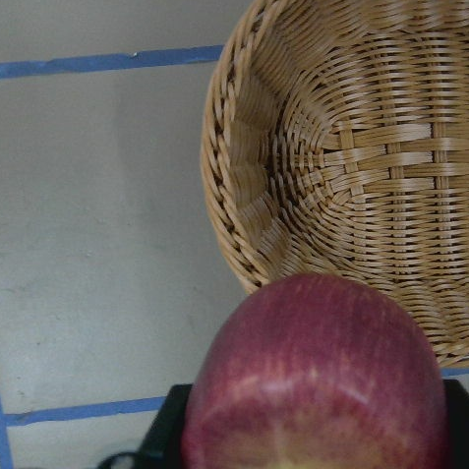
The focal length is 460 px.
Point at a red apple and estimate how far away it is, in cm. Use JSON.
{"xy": [319, 378], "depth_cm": 11.0}
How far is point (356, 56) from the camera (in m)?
0.30
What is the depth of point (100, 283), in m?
0.32
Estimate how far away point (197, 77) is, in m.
0.30
